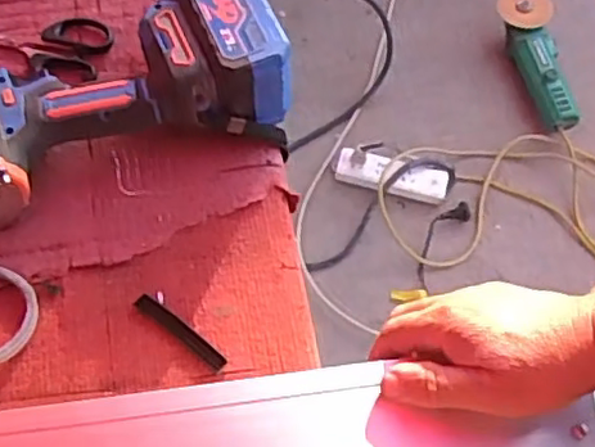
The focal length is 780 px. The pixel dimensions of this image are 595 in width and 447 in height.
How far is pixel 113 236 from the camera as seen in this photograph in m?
0.52

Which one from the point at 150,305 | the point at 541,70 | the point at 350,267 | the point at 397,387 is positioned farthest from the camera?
the point at 541,70

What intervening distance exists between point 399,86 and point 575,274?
0.46m

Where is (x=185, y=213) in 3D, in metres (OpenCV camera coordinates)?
(-0.077, -0.007, 0.531)

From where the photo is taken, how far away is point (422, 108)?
4.754 feet

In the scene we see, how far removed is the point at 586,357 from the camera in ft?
1.35

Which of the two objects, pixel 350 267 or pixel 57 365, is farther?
pixel 350 267

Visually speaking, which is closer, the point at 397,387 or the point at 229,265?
the point at 397,387

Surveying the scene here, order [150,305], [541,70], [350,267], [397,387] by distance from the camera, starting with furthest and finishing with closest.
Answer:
1. [541,70]
2. [350,267]
3. [150,305]
4. [397,387]

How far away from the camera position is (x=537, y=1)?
4.874ft

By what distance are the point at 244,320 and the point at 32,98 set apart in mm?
203

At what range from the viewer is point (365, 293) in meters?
1.26

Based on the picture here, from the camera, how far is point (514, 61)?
1.49m

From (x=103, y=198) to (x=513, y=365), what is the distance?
286 millimetres

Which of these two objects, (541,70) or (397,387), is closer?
(397,387)

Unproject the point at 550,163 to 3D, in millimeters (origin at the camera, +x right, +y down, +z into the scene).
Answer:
(446, -106, 1400)

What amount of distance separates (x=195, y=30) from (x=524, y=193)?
0.99 m

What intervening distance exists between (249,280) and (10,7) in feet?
0.98

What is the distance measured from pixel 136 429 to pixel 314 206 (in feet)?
2.97

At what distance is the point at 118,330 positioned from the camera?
1.611 ft

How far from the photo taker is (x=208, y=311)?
0.50 meters

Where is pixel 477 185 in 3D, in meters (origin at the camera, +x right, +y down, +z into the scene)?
(0.311, -0.066, 1.368)

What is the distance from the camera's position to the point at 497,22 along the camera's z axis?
5.050 feet
